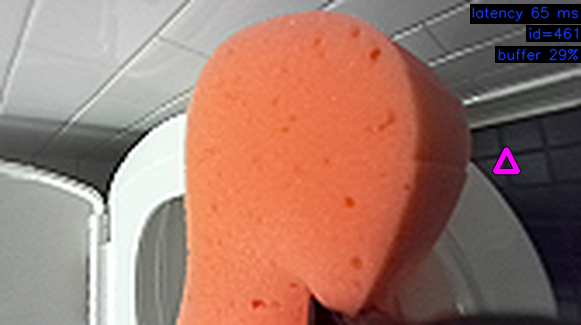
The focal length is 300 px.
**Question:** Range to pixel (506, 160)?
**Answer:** 445 mm

